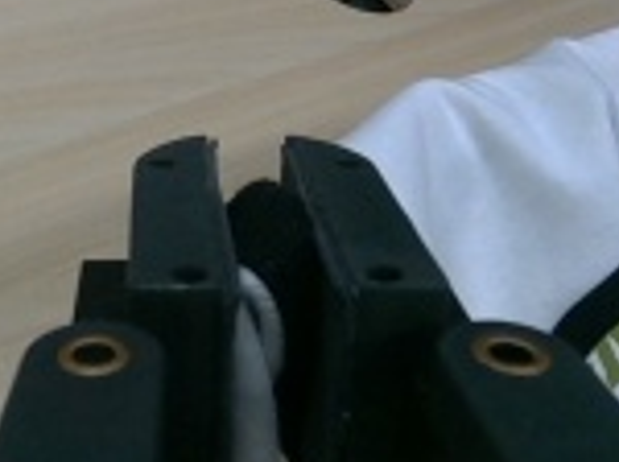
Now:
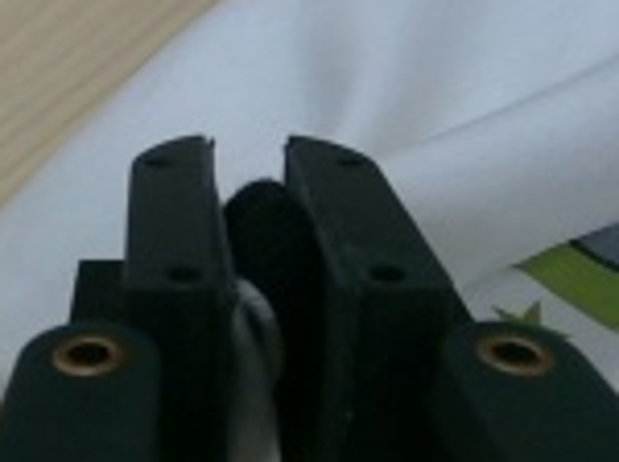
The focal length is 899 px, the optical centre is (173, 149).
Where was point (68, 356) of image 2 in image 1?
on the gripper
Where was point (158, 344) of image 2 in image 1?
on the gripper
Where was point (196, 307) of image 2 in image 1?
on the gripper
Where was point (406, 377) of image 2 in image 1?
on the gripper
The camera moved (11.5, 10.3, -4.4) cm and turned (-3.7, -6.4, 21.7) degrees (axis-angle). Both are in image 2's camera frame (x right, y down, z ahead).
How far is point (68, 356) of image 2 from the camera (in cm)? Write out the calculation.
Same point in image 1: it moves with the camera, so can't triangulate
Depth ~ 7.3 cm
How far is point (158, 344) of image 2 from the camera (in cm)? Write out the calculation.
Same point in image 1: it moves with the camera, so can't triangulate
Depth ~ 7.7 cm
